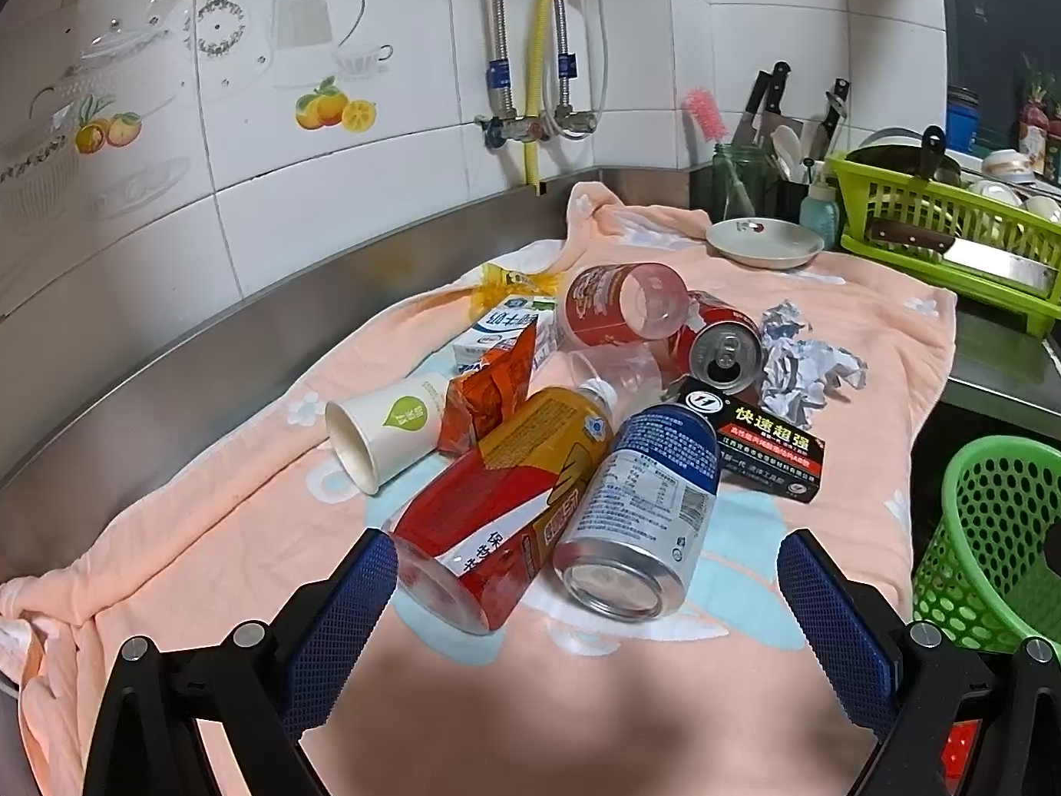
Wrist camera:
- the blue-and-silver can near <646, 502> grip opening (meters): 0.060
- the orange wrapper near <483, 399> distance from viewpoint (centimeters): 26.7
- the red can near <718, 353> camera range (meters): 0.319
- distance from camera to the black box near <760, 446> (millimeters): 279
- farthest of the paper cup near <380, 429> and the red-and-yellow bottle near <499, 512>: paper cup
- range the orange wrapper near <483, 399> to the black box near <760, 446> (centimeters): 17.0
